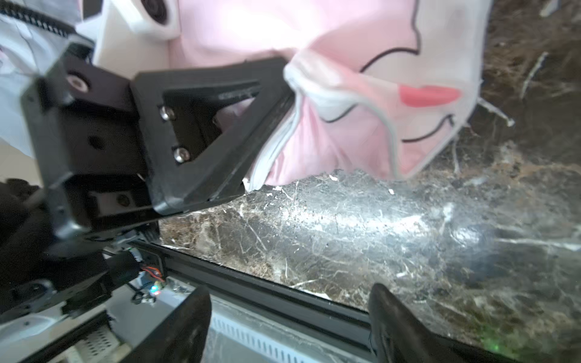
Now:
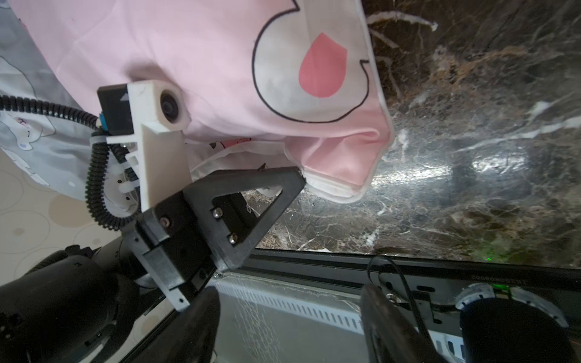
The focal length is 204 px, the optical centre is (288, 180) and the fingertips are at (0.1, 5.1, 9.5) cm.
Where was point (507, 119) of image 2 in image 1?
[555, 226]
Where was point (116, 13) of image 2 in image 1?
out of view
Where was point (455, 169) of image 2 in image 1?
[491, 256]
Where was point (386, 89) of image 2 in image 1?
[445, 161]
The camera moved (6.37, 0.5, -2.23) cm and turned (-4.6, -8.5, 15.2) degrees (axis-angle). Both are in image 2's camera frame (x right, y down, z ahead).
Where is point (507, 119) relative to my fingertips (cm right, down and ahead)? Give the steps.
In image 1: (555, 226)
Lens distortion: small
With the camera's turn undone = (555, 226) rotated by (4.6, 8.5, -15.2) degrees = (659, 125)
Shift in x = 659 - 507 = 152 px
Pixels from centre = 659 - 288 = 371 px
Depth = (focal length × move right - pixels from centre × move ahead) / shift = (204 × 6.37 - 371 × (-2.23)) / 152 = (1299.48 - (-827.33)) / 152 = 2126.81 / 152 = 14.0 cm
Right of the camera ≈ 15.1 cm
Down from the camera ≈ -4.0 cm
From the fingertips = (right, down, depth) - fingertips = (15.1, -4.0, 14.0) - (0.1, 5.1, 9.5) = (15.0, -9.1, 4.5) cm
Between the fingers? no
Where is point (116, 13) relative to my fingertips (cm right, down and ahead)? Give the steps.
In image 1: out of view, so can't triangulate
Depth ≈ 13.5 cm
Right of the camera ≈ -11.4 cm
Down from the camera ≈ -10.4 cm
From the fingertips = (right, down, depth) - fingertips = (-11.4, -10.4, 13.5) - (0.1, 5.1, 9.5) = (-11.5, -15.5, 4.0) cm
Between the fingers? no
